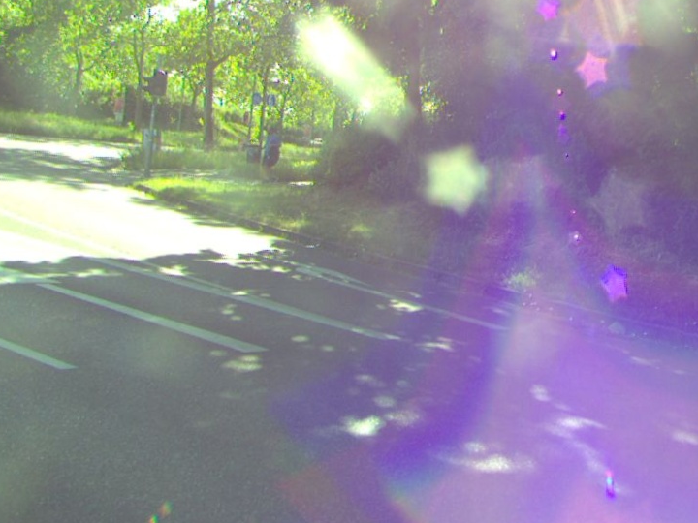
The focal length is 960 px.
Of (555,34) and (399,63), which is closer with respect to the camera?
(555,34)

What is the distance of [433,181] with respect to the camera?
18.4 meters

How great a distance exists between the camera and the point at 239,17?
134 feet

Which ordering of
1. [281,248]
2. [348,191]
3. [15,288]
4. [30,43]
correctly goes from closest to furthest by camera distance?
[15,288], [281,248], [348,191], [30,43]

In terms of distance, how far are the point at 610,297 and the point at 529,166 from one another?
5.08m

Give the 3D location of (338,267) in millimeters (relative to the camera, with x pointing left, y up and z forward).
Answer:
(88, -81, 13817)

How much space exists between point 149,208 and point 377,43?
5.40 meters

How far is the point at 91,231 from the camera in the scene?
14644mm

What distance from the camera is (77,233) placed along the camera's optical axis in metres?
14.2

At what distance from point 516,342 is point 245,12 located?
107 ft

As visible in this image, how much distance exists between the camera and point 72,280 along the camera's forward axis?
402 inches

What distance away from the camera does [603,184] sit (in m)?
15.4

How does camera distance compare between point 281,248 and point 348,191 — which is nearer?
point 281,248

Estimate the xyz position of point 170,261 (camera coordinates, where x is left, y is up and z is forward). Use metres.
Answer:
(2.07, 0.02, 12.38)

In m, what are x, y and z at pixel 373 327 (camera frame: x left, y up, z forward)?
(-0.26, -0.59, 9.19)

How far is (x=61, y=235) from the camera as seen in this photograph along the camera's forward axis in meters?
13.9

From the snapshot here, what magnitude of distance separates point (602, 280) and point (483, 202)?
369 cm

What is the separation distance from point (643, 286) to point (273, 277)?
16.9 ft

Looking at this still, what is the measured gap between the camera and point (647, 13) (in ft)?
44.2

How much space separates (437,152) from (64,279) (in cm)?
1120

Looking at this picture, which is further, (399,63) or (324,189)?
(324,189)

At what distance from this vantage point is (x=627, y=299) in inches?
466

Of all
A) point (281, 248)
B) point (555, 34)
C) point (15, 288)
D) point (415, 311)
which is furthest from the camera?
point (281, 248)
